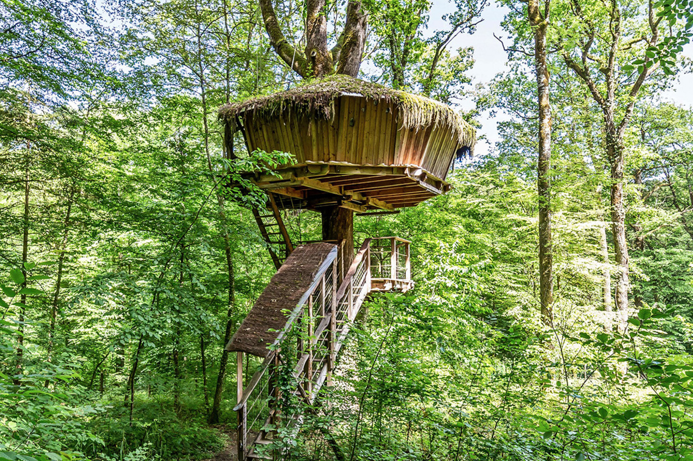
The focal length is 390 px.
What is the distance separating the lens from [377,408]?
158 inches

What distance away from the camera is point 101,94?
6388 millimetres

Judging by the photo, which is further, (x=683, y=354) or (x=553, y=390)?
(x=553, y=390)

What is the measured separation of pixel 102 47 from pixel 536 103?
58.6 ft

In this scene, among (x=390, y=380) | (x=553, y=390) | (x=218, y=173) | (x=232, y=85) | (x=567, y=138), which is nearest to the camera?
(x=390, y=380)

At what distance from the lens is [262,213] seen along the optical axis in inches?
246

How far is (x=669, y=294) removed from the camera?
2128 cm

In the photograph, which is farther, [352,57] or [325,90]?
[352,57]

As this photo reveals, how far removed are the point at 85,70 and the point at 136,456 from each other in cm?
548

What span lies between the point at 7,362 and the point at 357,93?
527cm

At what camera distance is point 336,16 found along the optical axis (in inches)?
425

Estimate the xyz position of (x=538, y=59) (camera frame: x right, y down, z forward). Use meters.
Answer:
(4.44, -3.96, 9.40)

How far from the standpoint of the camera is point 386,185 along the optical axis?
6.89 m

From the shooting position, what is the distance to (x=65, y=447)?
4202 mm

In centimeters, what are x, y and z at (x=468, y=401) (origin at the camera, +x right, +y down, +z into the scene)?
(120, 169, 390)

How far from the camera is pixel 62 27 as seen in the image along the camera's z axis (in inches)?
220

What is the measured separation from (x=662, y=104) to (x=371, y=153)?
2103cm

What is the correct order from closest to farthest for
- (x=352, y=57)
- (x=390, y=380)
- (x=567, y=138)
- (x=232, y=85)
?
(x=390, y=380)
(x=352, y=57)
(x=232, y=85)
(x=567, y=138)

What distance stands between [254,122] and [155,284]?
2.83m

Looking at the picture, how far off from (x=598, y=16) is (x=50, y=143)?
14.8 meters

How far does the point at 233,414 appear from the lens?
8900 mm

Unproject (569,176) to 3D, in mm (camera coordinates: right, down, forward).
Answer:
(6008, -1449, 10867)

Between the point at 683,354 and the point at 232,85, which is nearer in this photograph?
the point at 683,354
